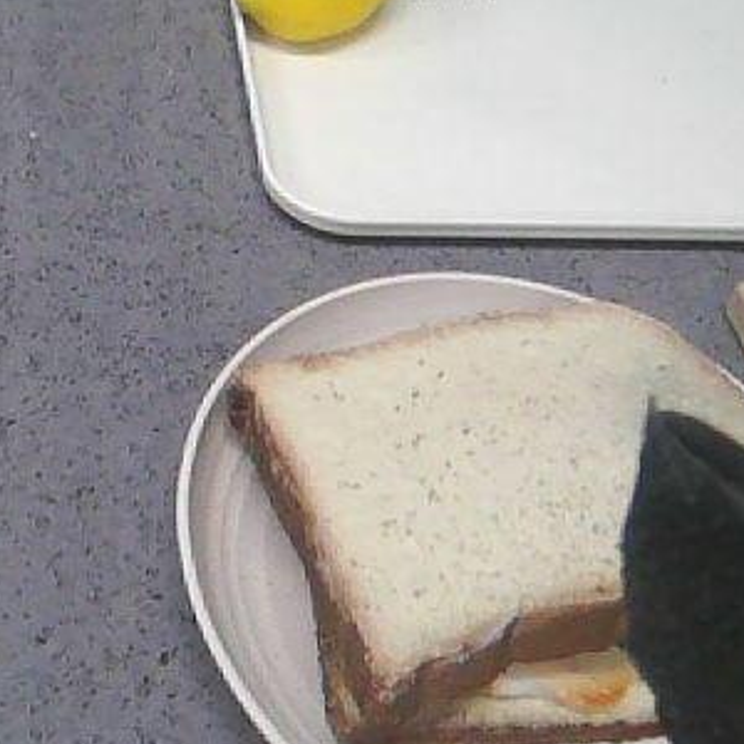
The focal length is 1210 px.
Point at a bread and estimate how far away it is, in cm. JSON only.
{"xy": [447, 467], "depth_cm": 32.3}
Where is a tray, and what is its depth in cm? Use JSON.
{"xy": [601, 70], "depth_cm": 56.7}
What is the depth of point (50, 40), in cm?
53.2
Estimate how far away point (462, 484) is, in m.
0.319
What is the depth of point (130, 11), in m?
0.556
